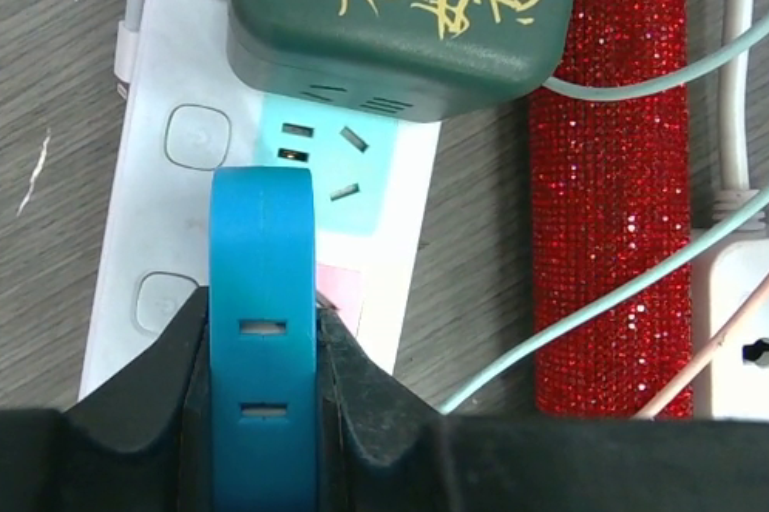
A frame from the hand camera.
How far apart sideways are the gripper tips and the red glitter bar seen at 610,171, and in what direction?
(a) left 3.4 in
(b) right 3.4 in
(b)

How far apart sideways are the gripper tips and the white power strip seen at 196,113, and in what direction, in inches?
left 0.7 in

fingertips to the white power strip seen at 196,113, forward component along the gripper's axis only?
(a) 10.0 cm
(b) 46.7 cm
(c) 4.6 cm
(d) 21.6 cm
(c)

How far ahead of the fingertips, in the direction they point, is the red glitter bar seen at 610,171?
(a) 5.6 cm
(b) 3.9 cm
(b)

